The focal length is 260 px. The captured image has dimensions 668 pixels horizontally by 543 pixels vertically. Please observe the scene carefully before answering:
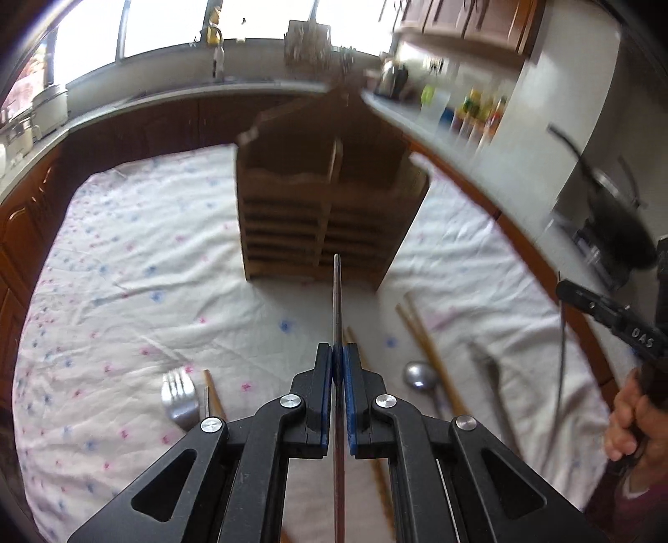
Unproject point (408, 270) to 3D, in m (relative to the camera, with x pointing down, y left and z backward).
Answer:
(-0.007, -0.088, -0.310)

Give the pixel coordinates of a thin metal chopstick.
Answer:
(337, 301)

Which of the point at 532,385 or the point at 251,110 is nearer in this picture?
the point at 532,385

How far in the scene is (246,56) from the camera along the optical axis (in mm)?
1002

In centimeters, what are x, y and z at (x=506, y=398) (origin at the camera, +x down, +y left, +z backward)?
(12.6, -17.5, -20.7)

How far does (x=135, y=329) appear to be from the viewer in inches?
8.14

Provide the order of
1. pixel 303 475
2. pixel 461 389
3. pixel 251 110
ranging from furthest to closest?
pixel 251 110 → pixel 461 389 → pixel 303 475

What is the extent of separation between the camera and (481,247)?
363 mm

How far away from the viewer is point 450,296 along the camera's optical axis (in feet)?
0.954

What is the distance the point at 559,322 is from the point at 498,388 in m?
0.181

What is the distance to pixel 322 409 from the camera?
76 millimetres

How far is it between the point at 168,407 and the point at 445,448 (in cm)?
21.1

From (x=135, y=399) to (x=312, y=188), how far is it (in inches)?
9.34

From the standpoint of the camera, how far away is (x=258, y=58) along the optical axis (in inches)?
40.23

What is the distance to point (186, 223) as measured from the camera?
0.317 m

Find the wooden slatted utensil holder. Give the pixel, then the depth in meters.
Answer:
(321,225), 0.220 meters

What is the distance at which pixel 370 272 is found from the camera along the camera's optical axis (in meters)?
0.271

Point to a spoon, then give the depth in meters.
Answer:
(419,376), 0.218 meters

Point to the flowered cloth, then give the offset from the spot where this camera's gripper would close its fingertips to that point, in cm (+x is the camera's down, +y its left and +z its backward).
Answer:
(125,292), offset (-1.5, 24.1, -10.1)

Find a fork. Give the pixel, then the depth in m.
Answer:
(180, 396), 0.176 m

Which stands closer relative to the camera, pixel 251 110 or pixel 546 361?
pixel 546 361

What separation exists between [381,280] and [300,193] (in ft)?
0.429
